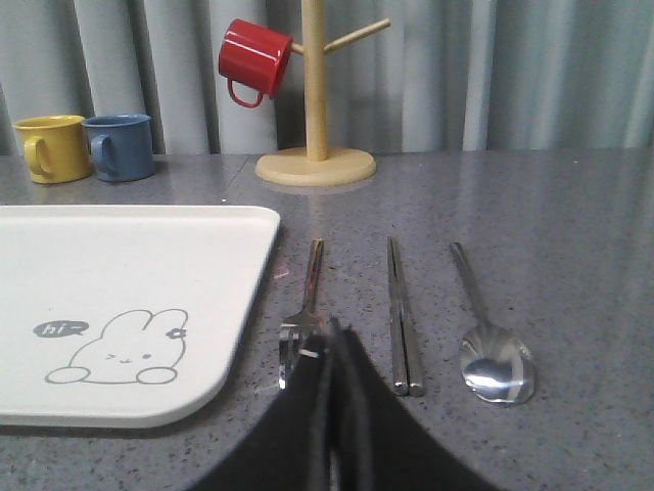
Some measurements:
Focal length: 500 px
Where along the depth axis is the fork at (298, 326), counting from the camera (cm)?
around 29.2cm
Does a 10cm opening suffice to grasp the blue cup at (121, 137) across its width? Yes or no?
yes
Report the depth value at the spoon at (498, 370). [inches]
around 10.2in
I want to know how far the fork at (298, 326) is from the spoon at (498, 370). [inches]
around 4.3in
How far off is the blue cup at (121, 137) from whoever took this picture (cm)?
around 57.0cm
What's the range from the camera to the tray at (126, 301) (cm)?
around 33.1cm
